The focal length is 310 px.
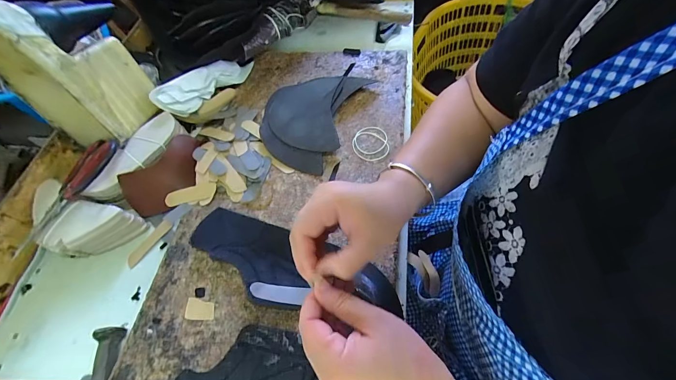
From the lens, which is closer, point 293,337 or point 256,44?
point 293,337

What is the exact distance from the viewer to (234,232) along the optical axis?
1.295 feet

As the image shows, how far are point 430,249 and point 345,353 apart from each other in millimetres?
278

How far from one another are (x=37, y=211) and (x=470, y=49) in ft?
4.34

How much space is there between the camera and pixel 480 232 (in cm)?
25.0

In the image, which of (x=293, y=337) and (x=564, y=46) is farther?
(x=293, y=337)

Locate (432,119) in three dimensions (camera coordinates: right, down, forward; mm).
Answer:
(106, -79, 345)

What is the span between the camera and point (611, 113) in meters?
0.17

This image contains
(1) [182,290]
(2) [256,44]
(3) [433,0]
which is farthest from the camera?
(3) [433,0]

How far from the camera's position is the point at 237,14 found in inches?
19.68

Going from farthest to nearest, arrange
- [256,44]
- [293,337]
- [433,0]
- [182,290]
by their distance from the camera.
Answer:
[433,0], [256,44], [182,290], [293,337]

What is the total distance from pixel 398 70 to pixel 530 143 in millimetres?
364

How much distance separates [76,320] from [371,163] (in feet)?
1.43

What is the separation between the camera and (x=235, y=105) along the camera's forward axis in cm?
53.4

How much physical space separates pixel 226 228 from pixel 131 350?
16.5 cm

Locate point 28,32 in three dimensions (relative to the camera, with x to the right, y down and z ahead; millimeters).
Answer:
(-375, -191, 379)

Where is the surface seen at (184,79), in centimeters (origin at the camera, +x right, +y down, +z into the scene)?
(-24.5, -17.6, 49.4)

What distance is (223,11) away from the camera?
518mm

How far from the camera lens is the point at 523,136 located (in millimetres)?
224

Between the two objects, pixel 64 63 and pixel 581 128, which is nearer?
pixel 581 128

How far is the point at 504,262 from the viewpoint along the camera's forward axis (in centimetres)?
22.1

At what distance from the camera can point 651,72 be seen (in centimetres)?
15.5

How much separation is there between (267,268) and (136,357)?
0.551 ft
